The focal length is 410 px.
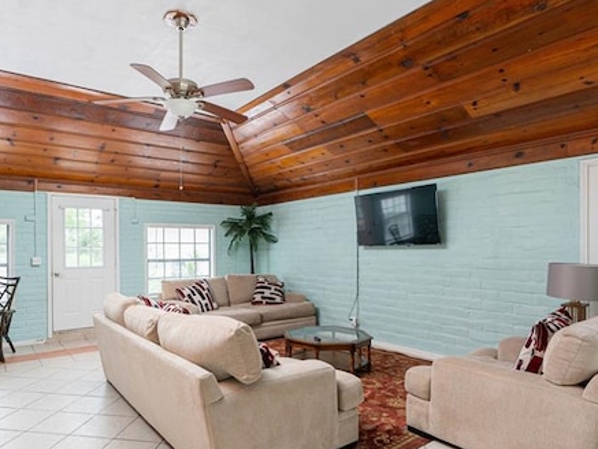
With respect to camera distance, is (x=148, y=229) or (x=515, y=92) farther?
(x=148, y=229)

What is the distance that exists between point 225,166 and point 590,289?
16.5ft

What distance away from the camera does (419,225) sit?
5102mm

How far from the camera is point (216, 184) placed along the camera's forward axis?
7.05 m

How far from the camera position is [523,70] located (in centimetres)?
360

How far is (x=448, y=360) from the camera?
281 cm

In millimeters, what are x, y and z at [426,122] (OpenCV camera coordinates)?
(1303, -1050, 4512)

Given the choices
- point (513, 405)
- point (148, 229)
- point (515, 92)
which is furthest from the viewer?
point (148, 229)

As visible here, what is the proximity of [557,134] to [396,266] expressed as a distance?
2.22 m

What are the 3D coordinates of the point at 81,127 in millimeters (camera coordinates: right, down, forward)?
(-2728, -1203, 4973)

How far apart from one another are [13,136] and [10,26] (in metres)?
2.07

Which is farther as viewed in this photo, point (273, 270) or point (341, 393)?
point (273, 270)

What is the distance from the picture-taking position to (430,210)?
5.00 metres

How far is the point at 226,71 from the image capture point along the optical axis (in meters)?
4.09

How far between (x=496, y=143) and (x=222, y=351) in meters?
3.68

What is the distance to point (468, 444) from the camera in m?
2.68

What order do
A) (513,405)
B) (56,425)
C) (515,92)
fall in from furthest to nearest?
(515,92), (56,425), (513,405)

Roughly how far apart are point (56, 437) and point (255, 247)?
5127 millimetres

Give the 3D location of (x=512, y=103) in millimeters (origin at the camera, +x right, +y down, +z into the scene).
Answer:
(1878, -1066, 3946)

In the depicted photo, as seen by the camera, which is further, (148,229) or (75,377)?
(148,229)

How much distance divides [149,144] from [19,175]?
6.00ft

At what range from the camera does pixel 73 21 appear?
10.2ft

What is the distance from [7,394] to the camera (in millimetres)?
3523
